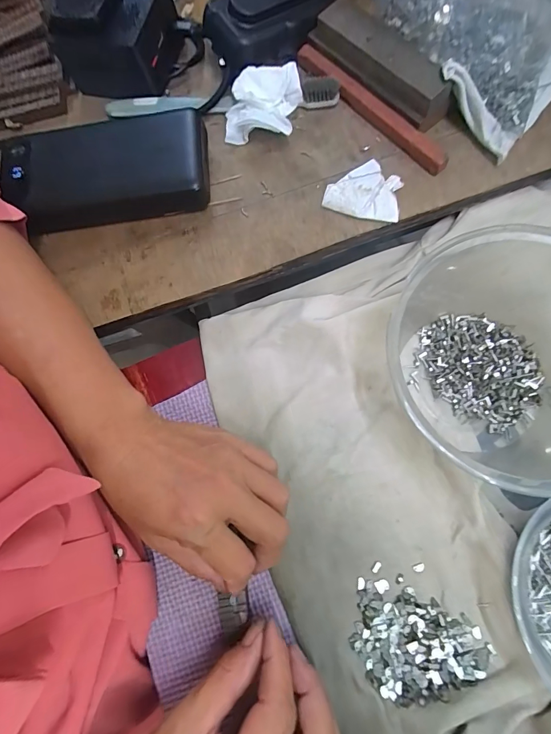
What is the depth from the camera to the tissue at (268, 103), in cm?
28.3
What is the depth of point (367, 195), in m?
0.264
